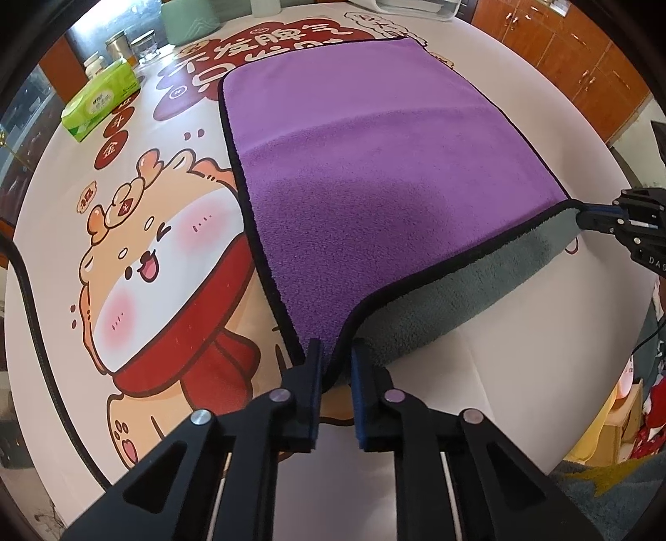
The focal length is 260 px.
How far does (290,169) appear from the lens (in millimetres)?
163

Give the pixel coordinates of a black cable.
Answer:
(37, 333)

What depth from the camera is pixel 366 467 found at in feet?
0.387

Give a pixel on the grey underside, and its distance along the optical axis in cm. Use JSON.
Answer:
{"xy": [458, 300], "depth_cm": 13.5}

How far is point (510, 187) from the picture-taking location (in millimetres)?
167

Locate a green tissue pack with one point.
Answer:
(99, 104)

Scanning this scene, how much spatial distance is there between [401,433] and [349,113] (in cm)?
21.8

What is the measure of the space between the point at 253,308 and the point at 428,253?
0.109m

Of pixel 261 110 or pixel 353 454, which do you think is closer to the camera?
pixel 353 454

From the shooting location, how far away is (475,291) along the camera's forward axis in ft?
0.450

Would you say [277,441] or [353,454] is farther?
[353,454]

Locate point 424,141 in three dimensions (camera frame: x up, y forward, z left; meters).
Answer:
(0.113, 0.174, -0.075)

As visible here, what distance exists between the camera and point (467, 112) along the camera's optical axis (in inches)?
7.53

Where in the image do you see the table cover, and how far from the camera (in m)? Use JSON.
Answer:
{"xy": [137, 258], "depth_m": 0.149}

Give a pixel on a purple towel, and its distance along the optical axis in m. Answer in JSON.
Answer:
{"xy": [386, 166], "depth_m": 0.165}

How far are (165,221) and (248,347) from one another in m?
0.114

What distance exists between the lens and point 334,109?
0.181m

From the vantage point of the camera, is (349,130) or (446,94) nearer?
(349,130)

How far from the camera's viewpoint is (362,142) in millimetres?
171

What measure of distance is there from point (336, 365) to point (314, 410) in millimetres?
42

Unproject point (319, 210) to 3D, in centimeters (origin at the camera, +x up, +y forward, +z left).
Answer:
(4.4, 15.4, 0.8)

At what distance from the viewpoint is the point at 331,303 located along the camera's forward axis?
13.9 centimetres
